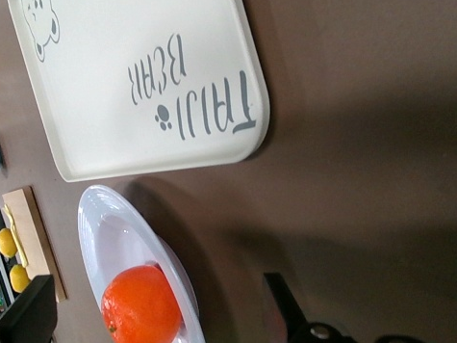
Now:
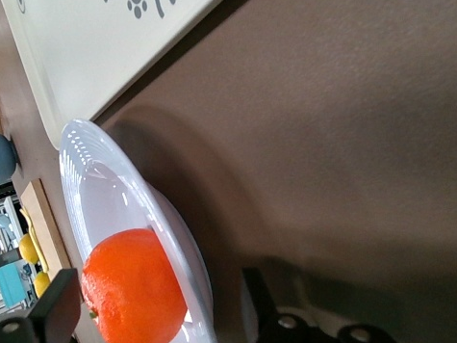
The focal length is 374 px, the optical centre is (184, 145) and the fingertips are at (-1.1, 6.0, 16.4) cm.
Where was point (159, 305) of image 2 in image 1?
[162, 325]
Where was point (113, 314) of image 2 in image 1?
[130, 332]
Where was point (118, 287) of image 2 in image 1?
[135, 312]
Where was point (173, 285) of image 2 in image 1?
[173, 311]
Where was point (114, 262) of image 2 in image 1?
[130, 293]
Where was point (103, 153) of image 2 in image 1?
[120, 212]
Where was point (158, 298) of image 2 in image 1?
[162, 320]
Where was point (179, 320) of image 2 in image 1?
[174, 334]
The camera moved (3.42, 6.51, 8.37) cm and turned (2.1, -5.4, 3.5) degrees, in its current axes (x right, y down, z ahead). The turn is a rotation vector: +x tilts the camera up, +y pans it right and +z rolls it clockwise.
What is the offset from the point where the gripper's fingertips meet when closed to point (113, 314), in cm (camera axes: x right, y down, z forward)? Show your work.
Match in image 1: (130, 332)
Lens distortion: small
Corrected for the turn = (130, 332) rotated by (-2.1, 5.4, -3.5) degrees = (177, 350)
Shift in x = 177 − 113 = 64 px
Pixels from centre = 177 − 184 = -7 px
Depth = (focal length × move right − pixels from centre × move ahead) ÷ shift = (374 × 3.42 − (-7) × 8.37) ÷ 64 = (1279.08 − (-58.59)) ÷ 64 = 1337.67 ÷ 64 = 20.9 cm
Right of the camera = (x − centre x) × depth ÷ focal length = (113 − 184) × 20.9 ÷ 374 = -4.0 cm
Down from the camera = (y − centre y) × depth ÷ focal length = (314 − 145) × 20.9 ÷ 374 = 9.4 cm
Offset = (right, down, depth) − fingertips = (-4.0, 9.4, 20.9) − (-1.1, 6.0, 16.4) = (-2.9, 3.4, 4.5) cm
Would the fingertips close on that exact spot? no
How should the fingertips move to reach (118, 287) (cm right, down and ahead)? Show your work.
Match in image 1: (135, 312)
Lens distortion: small
Corrected for the turn = (135, 312) rotated by (-2.1, 5.4, -3.5) degrees = (181, 329)
Shift in x = 181 − 118 = 63 px
Pixels from centre = 181 − 184 = -3 px
Depth = (focal length × move right − pixels from centre × move ahead) ÷ shift = (374 × 3.42 − (-3) × 8.37) ÷ 63 = (1279.08 − (-25.11)) ÷ 63 = 1304.19 ÷ 63 = 20.7 cm
Right of the camera = (x − centre x) × depth ÷ focal length = (118 − 184) × 20.7 ÷ 374 = -3.7 cm
Down from the camera = (y − centre y) × depth ÷ focal length = (287 − 145) × 20.7 ÷ 374 = 7.9 cm
Offset = (right, down, depth) − fingertips = (-3.7, 7.9, 20.7) − (-1.1, 6.0, 16.4) = (-2.6, 1.9, 4.3) cm
Would the fingertips close on that exact spot? no
